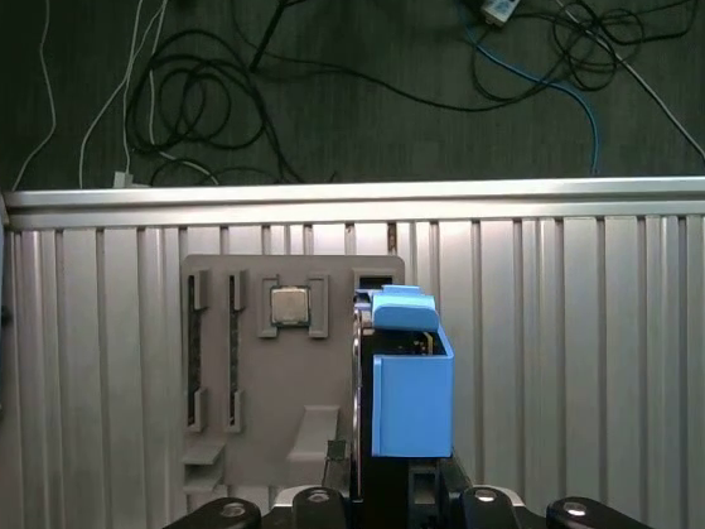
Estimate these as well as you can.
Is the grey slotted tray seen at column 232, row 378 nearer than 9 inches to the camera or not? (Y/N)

N

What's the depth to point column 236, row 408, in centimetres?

around 44.6 centimetres

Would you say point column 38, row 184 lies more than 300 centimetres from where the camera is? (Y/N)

N

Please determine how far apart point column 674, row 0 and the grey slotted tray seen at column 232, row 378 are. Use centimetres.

around 149.8 centimetres

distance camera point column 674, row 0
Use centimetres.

around 128.8 centimetres

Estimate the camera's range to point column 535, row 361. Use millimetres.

around 471 millimetres

